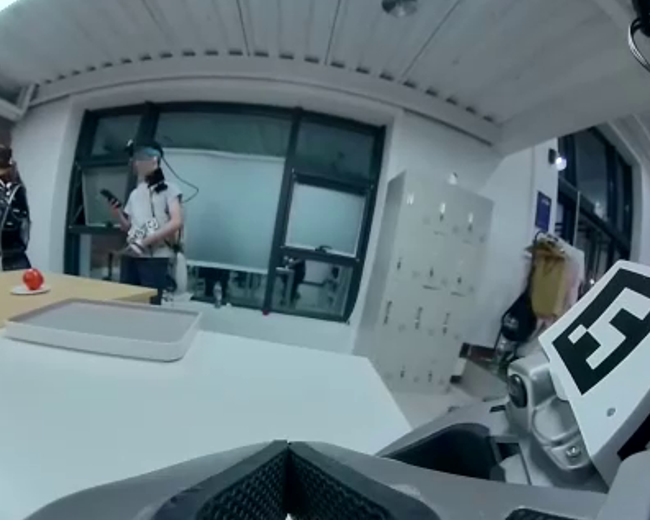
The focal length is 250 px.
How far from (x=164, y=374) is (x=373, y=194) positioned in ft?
8.581

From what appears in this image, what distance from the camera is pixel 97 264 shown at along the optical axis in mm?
2270

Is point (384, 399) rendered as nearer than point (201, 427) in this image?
No

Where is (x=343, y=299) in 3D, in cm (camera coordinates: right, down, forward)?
(21.1, 42.2, 270.2)

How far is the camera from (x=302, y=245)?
2.619 m

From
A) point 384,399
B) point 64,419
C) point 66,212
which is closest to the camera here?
point 64,419

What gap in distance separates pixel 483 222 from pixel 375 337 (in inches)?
54.34

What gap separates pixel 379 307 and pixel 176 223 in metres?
1.628

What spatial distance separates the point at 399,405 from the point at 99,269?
11.600 feet

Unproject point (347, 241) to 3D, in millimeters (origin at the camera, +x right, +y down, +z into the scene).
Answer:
(234, -192, 2688)

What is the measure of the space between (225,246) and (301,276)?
0.850 metres

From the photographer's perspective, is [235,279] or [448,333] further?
[235,279]

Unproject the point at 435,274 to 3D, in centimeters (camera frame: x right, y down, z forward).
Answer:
(91.1, 9.8, 202.4)

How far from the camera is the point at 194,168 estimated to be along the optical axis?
2.425 meters

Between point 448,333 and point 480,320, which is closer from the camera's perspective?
point 448,333

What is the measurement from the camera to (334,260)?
2.616 metres

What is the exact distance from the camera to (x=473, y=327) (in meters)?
2.616

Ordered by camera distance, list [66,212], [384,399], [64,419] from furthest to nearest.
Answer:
[66,212]
[384,399]
[64,419]

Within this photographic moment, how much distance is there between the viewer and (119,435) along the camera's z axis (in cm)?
15.1

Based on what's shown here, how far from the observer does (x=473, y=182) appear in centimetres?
259.9

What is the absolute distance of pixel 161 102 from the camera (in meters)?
2.310

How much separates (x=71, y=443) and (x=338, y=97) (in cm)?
282.1

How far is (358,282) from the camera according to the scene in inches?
103.09
